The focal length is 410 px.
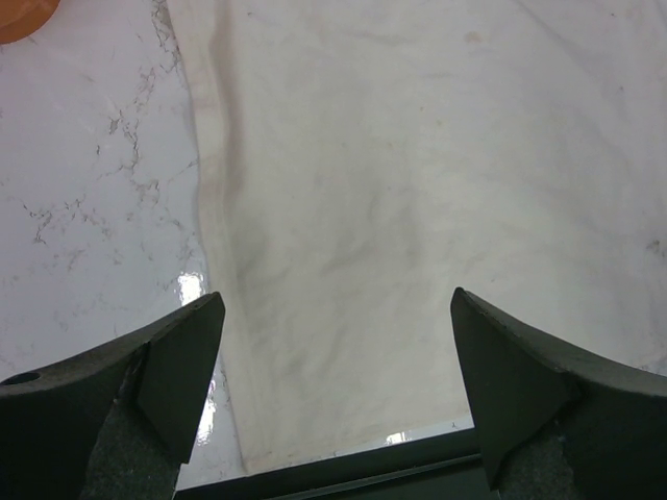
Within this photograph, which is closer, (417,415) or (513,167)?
(417,415)

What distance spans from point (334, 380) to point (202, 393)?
0.210 meters

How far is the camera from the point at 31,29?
11.55 inches

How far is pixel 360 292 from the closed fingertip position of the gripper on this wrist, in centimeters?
18.7

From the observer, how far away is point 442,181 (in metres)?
0.355

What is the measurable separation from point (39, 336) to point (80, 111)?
16.7 centimetres

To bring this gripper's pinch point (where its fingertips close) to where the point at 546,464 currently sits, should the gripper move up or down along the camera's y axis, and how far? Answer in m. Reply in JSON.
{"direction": "down", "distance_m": 0.024}

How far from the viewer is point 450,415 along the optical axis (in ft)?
1.127

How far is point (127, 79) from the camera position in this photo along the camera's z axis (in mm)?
309

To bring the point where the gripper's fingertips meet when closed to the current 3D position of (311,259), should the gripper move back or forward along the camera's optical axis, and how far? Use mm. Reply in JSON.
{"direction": "forward", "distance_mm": 179}

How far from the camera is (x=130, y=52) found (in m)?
0.310

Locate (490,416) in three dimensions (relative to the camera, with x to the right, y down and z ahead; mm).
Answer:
(42, 45, 112)

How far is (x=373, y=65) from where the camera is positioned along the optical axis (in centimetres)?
34.9

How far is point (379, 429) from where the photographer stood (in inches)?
13.03

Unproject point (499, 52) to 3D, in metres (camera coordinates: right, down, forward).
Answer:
(0.148, -0.185, 0.375)

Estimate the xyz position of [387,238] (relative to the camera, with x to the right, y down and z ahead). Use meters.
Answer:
(0.040, -0.012, 0.342)

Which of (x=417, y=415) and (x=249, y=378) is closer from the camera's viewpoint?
(x=249, y=378)

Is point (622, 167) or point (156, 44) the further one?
point (622, 167)

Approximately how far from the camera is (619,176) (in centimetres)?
39.2

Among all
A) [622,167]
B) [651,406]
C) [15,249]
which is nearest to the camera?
[651,406]

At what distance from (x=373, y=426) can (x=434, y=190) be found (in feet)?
0.669

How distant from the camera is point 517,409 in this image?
95 mm

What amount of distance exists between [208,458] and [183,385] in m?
0.232

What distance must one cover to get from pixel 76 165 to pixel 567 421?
33.9 cm

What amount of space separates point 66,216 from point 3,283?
0.062 metres

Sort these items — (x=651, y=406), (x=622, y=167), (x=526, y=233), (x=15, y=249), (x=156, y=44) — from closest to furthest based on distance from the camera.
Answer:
(x=651, y=406), (x=15, y=249), (x=156, y=44), (x=526, y=233), (x=622, y=167)

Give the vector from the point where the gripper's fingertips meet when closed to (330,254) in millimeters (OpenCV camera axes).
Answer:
(-5, -16, 183)
